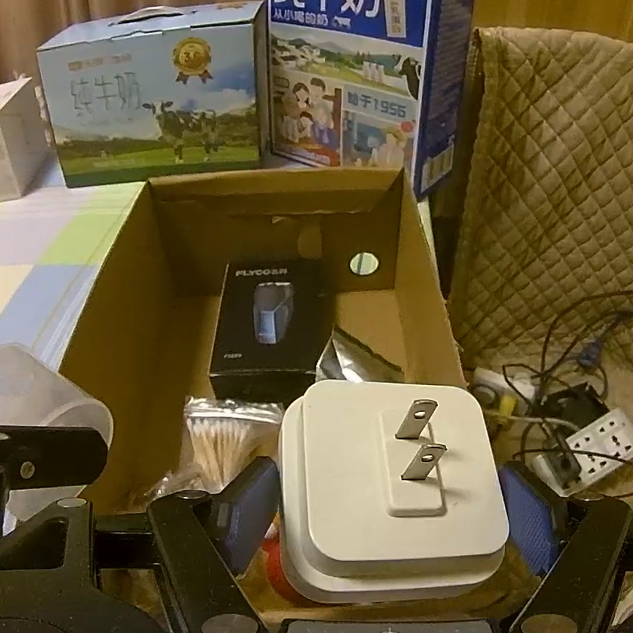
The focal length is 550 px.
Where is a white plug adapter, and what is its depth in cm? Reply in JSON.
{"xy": [363, 531], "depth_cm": 11.6}
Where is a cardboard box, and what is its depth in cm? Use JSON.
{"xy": [153, 91], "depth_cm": 54.3}
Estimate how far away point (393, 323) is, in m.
0.476
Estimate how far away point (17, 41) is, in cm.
119.5
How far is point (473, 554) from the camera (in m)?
0.118
